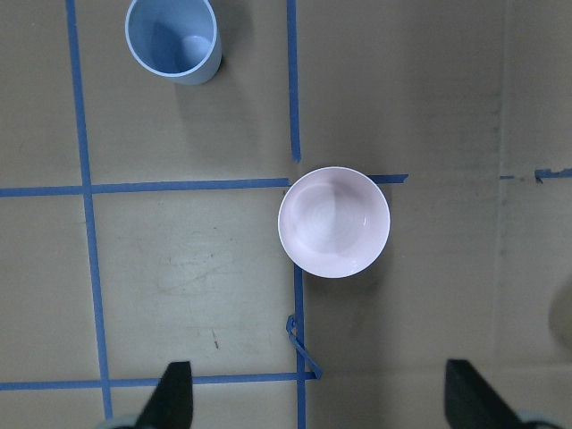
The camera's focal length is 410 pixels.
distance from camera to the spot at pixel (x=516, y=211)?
0.488 m
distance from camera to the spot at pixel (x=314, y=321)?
0.503 m
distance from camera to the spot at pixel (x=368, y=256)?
0.452 m
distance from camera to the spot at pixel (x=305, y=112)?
0.467 m
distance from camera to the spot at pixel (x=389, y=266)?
0.495 m
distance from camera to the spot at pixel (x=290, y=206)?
0.473 m
